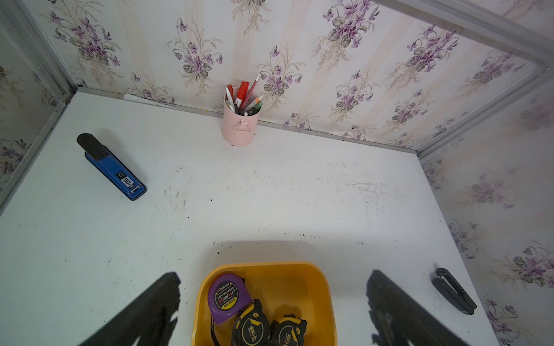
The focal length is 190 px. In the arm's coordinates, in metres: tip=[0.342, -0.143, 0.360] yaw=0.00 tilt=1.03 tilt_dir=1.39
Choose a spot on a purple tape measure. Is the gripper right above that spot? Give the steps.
Purple tape measure: pixel (227, 294)
Going straight down, the gripper lands at: (223, 290)
Offset right in the picture ≈ 0.008 m
Offset up in the picture ≈ -0.006 m
Picture right, in the arm's axes = (cos(yaw), sin(yaw)) = (cos(0.00), sin(0.00)) = (1.000, 0.000)
Picture up, in the arm's axes = (-sin(yaw), cos(yaw)) = (0.000, 1.000)
Move = offset right × picture right + offset up × picture up = 0.008 × (1.000, 0.000) + (-0.006) × (0.000, 1.000) = (0.008, -0.006) m
Target = tip + move = (0.342, -0.143) + (0.008, -0.006) = (0.350, -0.149) m
Length of the move = √(0.008² + (-0.006)²) = 0.010 m
Lined up (within 0.02 m)? 0.010 < 0.02, so yes
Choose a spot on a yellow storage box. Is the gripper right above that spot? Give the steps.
Yellow storage box: pixel (326, 299)
Going straight down, the gripper lands at: (223, 290)
Offset right in the picture ≈ 0.195 m
Offset up in the picture ≈ -0.014 m
Picture right, in the arm's axes = (cos(yaw), sin(yaw)) = (cos(0.00), sin(0.00)) = (1.000, 0.000)
Picture up, in the arm's axes = (-sin(yaw), cos(yaw)) = (0.000, 1.000)
Move = offset right × picture right + offset up × picture up = 0.195 × (1.000, 0.000) + (-0.014) × (0.000, 1.000) = (0.195, -0.014) m
Target = tip + move = (0.342, -0.143) + (0.195, -0.014) = (0.537, -0.157) m
Length of the move = √(0.195² + (-0.014)²) = 0.196 m
Lined up (within 0.02 m)? 0.196 ≥ 0.02, so no
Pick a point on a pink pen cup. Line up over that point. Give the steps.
Pink pen cup: pixel (240, 125)
Going straight down, the gripper lands at: (223, 290)
Offset right in the picture ≈ -0.005 m (as if seen from straight overhead; perspective puts the point's pixel right of the landing spot)
Offset up in the picture ≈ 0.325 m
Picture right, in the arm's axes = (cos(yaw), sin(yaw)) = (cos(0.00), sin(0.00)) = (1.000, 0.000)
Picture up, in the arm's axes = (-sin(yaw), cos(yaw)) = (0.000, 1.000)
Move = offset right × picture right + offset up × picture up = -0.005 × (1.000, 0.000) + 0.325 × (0.000, 1.000) = (-0.005, 0.325) m
Target = tip + move = (0.342, -0.143) + (-0.005, 0.325) = (0.337, 0.182) m
Length of the move = √((-0.005)² + 0.325²) = 0.325 m
Lined up before moving (within 0.02 m)? 0.325 ≥ 0.02, so no
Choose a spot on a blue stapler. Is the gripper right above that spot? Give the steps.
Blue stapler: pixel (112, 167)
Going straight down, the gripper lands at: (223, 290)
Offset right in the picture ≈ -0.243 m
Offset up in the picture ≈ 0.199 m
Picture right, in the arm's axes = (cos(yaw), sin(yaw)) = (cos(0.00), sin(0.00)) = (1.000, 0.000)
Picture up, in the arm's axes = (-sin(yaw), cos(yaw)) = (0.000, 1.000)
Move = offset right × picture right + offset up × picture up = -0.243 × (1.000, 0.000) + 0.199 × (0.000, 1.000) = (-0.243, 0.199) m
Target = tip + move = (0.342, -0.143) + (-0.243, 0.199) = (0.099, 0.056) m
Length of the move = √((-0.243)² + 0.199²) = 0.314 m
Lined up (within 0.02 m)? 0.314 ≥ 0.02, so no
